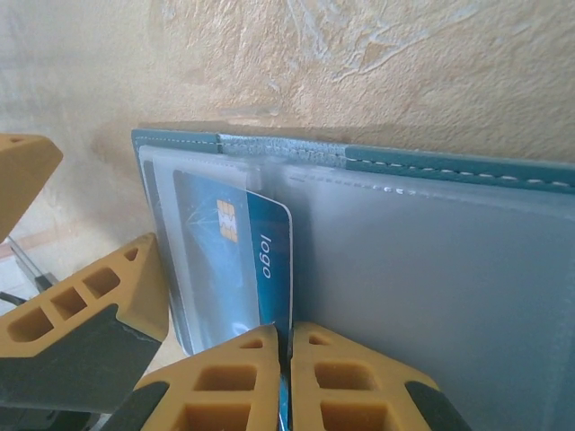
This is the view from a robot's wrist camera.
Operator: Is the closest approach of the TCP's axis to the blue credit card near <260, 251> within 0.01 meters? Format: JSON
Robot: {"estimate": false}
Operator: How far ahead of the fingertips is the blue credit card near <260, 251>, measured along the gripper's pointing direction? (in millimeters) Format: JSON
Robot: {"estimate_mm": 9}
